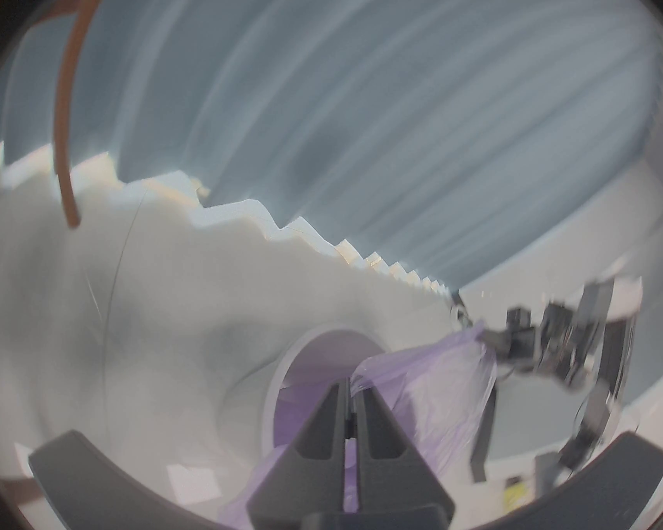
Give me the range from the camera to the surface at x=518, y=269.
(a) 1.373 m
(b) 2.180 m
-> (a)
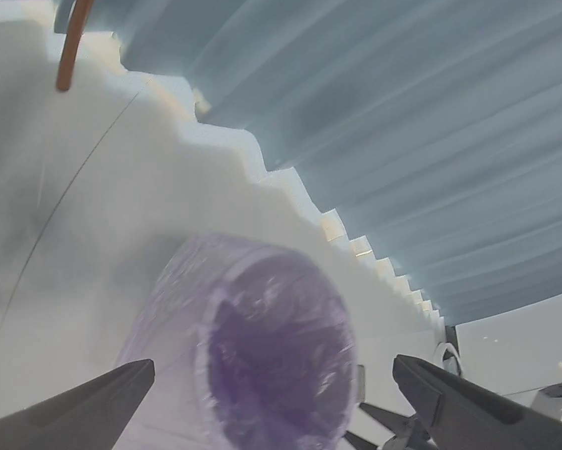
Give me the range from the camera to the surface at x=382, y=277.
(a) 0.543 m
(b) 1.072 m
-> (b)
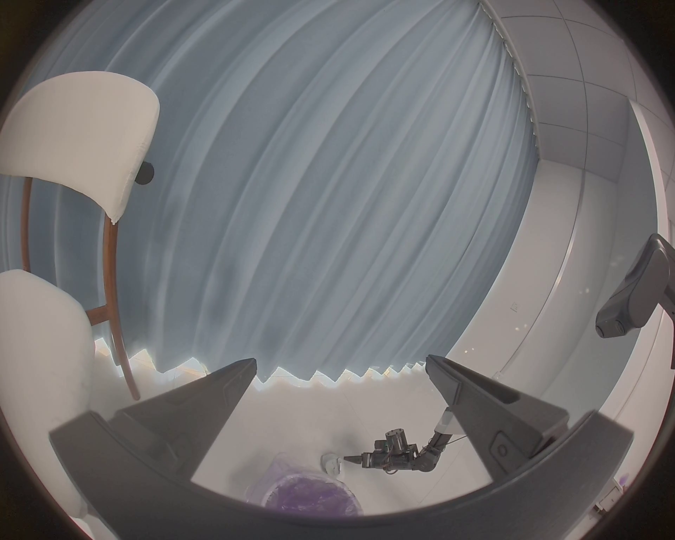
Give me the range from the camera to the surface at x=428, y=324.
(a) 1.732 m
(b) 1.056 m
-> (b)
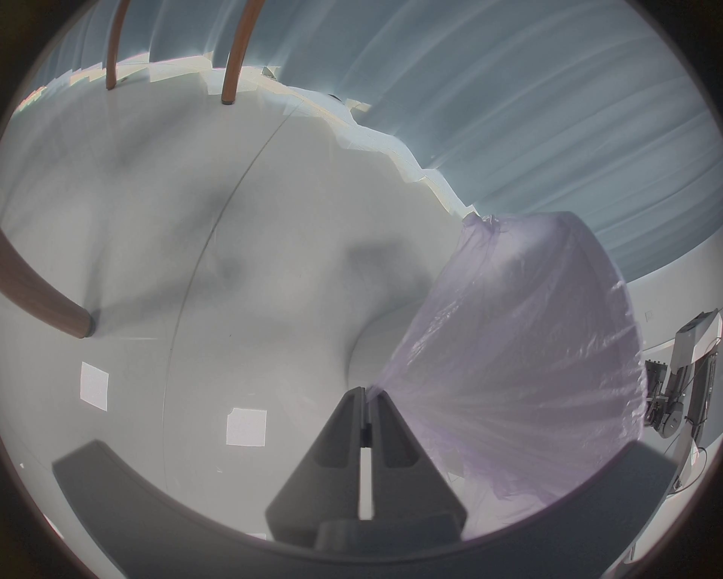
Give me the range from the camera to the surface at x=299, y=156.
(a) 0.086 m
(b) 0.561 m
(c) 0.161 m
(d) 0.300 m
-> (d)
